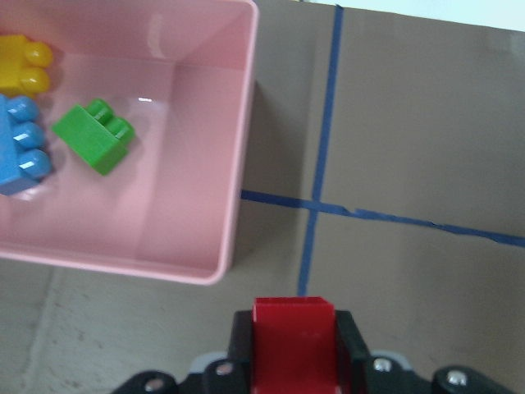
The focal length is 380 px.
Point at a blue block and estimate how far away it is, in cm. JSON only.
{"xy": [25, 163], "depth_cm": 38.2}
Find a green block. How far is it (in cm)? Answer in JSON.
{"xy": [99, 135], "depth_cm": 38.4}
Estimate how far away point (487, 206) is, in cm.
38.9
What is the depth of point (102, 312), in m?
0.382
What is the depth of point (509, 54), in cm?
42.3
